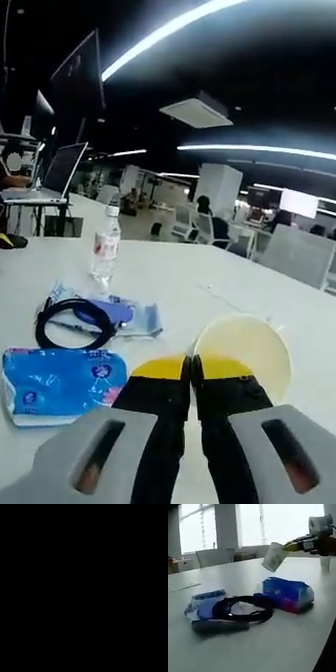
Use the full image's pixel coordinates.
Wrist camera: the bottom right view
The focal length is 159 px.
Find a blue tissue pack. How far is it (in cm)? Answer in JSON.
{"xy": [287, 593], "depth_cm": 35.8}
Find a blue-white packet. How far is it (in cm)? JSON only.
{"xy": [202, 606], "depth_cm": 37.2}
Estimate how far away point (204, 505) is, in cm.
365.2
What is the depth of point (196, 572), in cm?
110.1
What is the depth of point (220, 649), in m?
0.22
